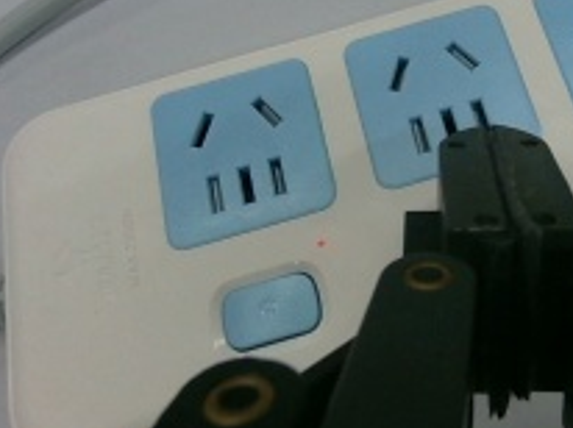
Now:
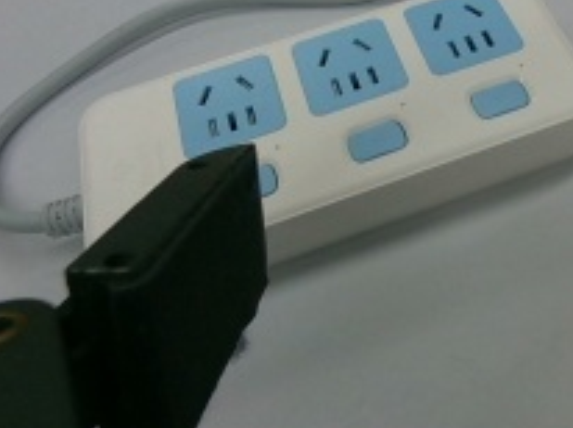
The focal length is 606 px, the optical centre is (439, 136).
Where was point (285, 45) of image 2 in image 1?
[333, 44]
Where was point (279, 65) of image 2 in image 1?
[324, 81]
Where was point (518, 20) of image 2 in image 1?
out of view
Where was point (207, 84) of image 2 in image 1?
[206, 109]
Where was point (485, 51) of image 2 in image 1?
out of view
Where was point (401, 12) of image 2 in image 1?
out of view
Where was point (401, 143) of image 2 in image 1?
hidden
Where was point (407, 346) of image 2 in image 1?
out of view
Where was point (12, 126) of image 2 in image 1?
out of view
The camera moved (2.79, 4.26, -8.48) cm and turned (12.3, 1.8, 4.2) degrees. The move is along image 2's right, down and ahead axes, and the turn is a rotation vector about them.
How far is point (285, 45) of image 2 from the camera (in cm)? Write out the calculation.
In image 1: (333, 44)
Lens distortion: small
Without the rotation = (333, 44) rotated by (-12.3, -1.8, -4.2) degrees = (312, 183)
Shift in y = 183 - 45 = 138 px
Pixels from centre = 183 - 136 = 47 px
Depth = (focal length * move down - pixels from centre * move ahead) / shift = (606 * 4.26 - 47 * (-8.48)) / 138 = (2581.56 - (-398.56)) / 138 = 2980.12 / 138 = 21.6 cm
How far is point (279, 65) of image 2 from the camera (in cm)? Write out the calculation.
In image 1: (324, 81)
Lens distortion: small
Without the rotation = (324, 81) rotated by (-12.3, -1.8, -4.2) degrees = (304, 221)
Shift in y = 221 - 65 = 156 px
Pixels from centre = 221 - 136 = 85 px
Depth = (focal length * move down - pixels from centre * move ahead) / shift = (606 * 4.26 - 85 * (-8.48)) / 156 = (2581.56 - (-720.8)) / 156 = 3302.36 / 156 = 21.2 cm
